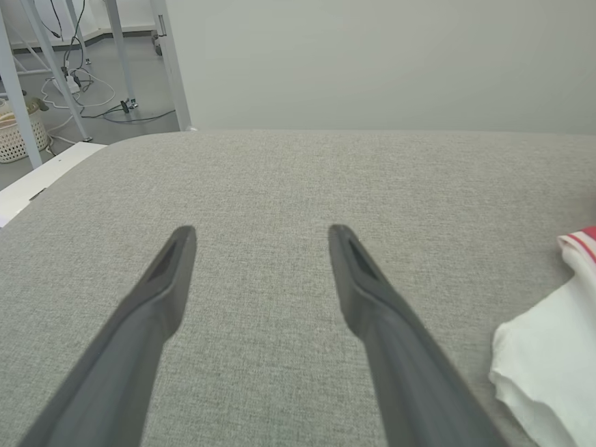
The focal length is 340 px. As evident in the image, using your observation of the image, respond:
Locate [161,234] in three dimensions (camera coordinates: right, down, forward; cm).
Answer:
(-10.6, 0.9, 24.7)

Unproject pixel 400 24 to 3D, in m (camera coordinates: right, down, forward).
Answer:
(0.155, -0.302, 0.517)

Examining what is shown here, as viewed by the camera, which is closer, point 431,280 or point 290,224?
point 431,280

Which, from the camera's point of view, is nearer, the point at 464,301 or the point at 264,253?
the point at 464,301

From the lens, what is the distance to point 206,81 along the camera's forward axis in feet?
1.986

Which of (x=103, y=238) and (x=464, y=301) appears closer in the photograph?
(x=464, y=301)

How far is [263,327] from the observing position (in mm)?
189

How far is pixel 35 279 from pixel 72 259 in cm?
2.8

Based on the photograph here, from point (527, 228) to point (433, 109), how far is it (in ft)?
1.344

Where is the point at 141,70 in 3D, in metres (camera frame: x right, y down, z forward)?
(-0.935, -0.926, 1.852)

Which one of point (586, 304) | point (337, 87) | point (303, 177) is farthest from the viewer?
point (337, 87)

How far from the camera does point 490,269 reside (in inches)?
8.64

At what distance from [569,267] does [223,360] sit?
0.213 metres

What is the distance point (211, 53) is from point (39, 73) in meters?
2.130

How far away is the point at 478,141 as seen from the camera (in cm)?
36.3

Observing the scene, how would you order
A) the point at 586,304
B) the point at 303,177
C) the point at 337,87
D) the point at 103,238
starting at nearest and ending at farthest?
1. the point at 586,304
2. the point at 103,238
3. the point at 303,177
4. the point at 337,87

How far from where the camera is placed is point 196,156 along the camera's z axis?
1.134 ft

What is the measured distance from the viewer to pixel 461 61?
544 millimetres

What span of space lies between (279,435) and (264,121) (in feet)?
1.897

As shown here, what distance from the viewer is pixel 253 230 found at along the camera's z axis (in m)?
0.246

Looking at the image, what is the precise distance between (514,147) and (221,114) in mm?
488

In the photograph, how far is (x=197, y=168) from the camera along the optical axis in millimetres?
322

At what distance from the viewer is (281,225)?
9.87 inches
